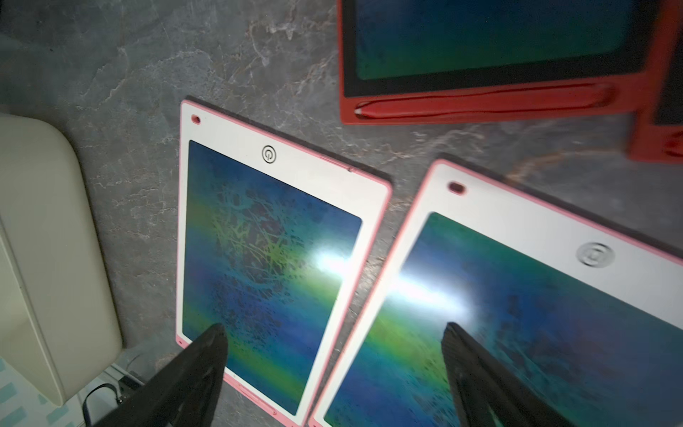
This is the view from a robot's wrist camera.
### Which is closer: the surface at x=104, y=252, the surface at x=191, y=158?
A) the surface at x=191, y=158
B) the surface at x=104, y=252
A

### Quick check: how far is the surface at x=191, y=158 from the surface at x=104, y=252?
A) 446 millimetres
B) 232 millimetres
B

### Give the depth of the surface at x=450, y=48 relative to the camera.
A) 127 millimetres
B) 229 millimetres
A

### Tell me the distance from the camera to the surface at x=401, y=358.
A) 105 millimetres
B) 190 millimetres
B

